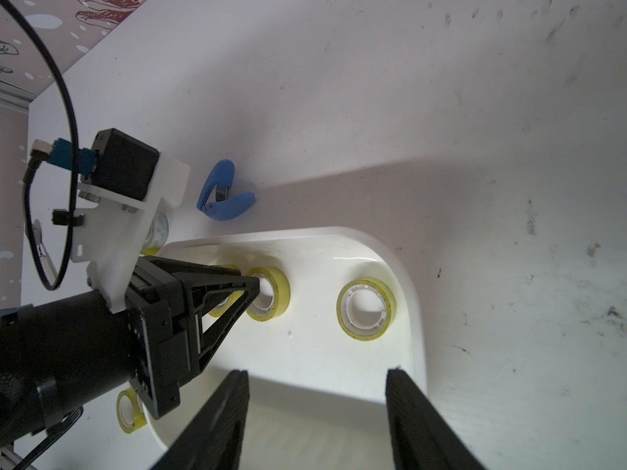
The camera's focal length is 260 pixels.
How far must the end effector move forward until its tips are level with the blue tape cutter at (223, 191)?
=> ~0.211 meters
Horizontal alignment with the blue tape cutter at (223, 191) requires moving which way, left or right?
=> left
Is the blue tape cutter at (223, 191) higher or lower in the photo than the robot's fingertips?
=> higher
